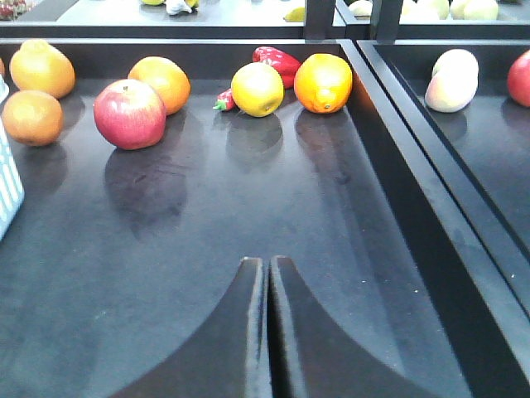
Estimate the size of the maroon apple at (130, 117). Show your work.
Real size ≈ 9.4 cm
Edges: (130, 79), (130, 149)
Apparent size = 149 - 79 = 70 px
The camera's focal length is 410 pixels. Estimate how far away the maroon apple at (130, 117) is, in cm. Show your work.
Depth = focal length × real size / apparent size = 410 × 9.4 / 70 = 55.1 cm
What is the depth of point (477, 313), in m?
0.306
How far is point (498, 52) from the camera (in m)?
0.730
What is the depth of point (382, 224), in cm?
45.4
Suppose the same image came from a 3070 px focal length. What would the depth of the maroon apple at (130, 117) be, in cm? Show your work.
Depth = focal length × real size / apparent size = 3070 × 9.4 / 70 = 412.3 cm
